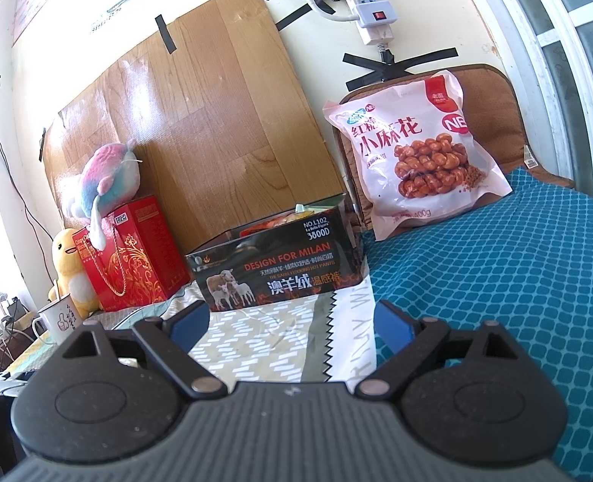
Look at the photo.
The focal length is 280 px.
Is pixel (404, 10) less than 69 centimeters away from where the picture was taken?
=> yes
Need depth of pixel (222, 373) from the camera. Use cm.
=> 21.5 centimeters
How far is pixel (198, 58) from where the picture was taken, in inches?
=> 17.3 inches
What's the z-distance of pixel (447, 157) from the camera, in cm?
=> 32.2 centimeters
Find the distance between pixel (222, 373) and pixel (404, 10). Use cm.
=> 62.1 centimeters
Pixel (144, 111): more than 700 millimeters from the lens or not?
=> no
